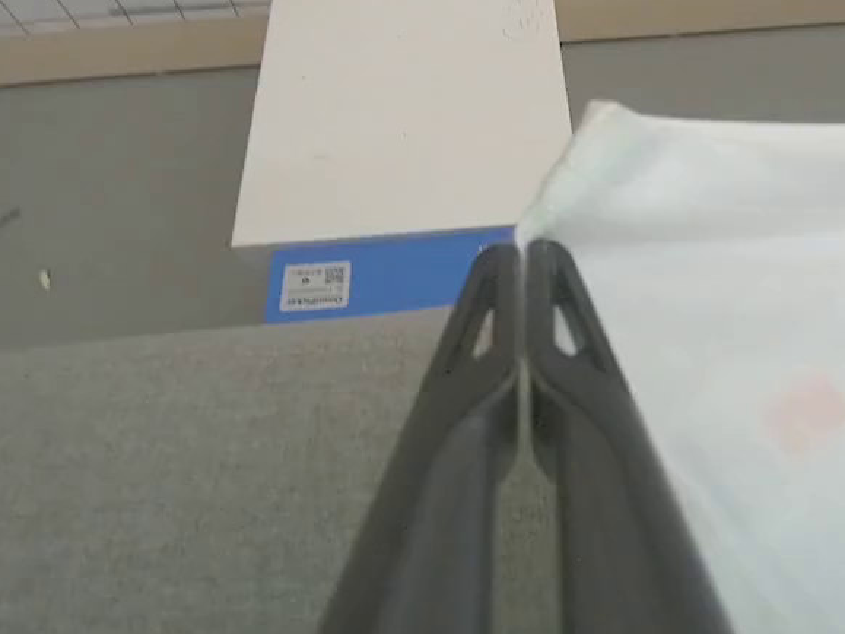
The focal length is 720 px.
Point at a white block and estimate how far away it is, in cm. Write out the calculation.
Location: (406, 79)
Opposite edges: (249, 136), (567, 111)
Size in pixels = sqrt((567 - 249)^2 + (136 - 111)^2) = 319 px
Physical size ≈ 22.5 cm
Distance from the camera = focal length * physical size / size in pixels = 720 * 22.5 / 319 = 50.8 cm
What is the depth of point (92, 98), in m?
0.73
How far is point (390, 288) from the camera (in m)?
0.45
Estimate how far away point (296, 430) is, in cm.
17.5
